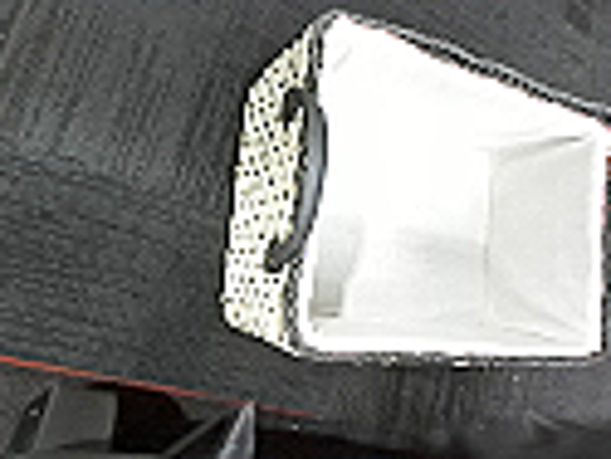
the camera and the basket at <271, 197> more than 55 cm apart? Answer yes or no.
no
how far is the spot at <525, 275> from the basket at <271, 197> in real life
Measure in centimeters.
Roughly 36.5 cm.
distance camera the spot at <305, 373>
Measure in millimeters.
Somewhere near 518 mm.
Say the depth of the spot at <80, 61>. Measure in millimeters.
About 439 mm from the camera.
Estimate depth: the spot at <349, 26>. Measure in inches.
It's about 14.6 in away.
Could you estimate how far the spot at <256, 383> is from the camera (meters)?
About 0.492 m from the camera.
